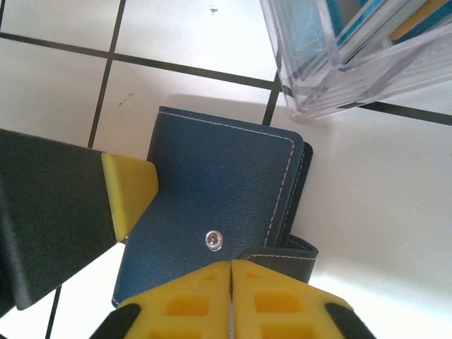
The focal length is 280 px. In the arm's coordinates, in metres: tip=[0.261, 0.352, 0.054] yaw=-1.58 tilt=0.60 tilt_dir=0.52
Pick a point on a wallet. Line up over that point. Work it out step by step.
Wallet: at (231, 174)
Where the gripper would land: (248, 259)
Offset right in the picture ≈ -0.006 m
Offset up in the picture ≈ 0.034 m
Picture right, in the arm's axes = (cos(yaw), sin(yaw)) = (cos(-1.58), sin(-1.58)) = (-0.009, -1.000)
Picture up, in the arm's axes = (-sin(yaw), cos(yaw)) = (1.000, -0.009)
Move = offset right · picture right + offset up · picture up = -0.006 · (-0.009, -1.000) + 0.034 · (1.000, -0.009) = (0.034, 0.006) m
New position = tip + move = (0.261, 0.352) + (0.034, 0.006) = (0.295, 0.358) m
Distance to move = √(0.034² + 0.006²) = 0.035 m
Already lined up (within 0.02 m)? 0.035 ≥ 0.02, so no
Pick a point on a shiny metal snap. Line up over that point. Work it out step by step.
Shiny metal snap: at (214, 238)
Where the gripper would land: (248, 259)
Offset right in the picture ≈ -0.015 m
Offset up in the picture ≈ 0.008 m
Picture right, in the arm's axes = (cos(yaw), sin(yaw)) = (cos(-1.58), sin(-1.58)) = (-0.009, -1.000)
Picture up, in the arm's axes = (-sin(yaw), cos(yaw)) = (1.000, -0.009)
Move = offset right · picture right + offset up · picture up = -0.015 · (-0.009, -1.000) + 0.008 · (1.000, -0.009) = (0.008, 0.015) m
New position = tip + move = (0.261, 0.352) + (0.008, 0.015) = (0.269, 0.367) m
Distance to move = √(0.008² + 0.015²) = 0.017 m
Already lined up (within 0.02 m)? 0.017 < 0.02, so yes
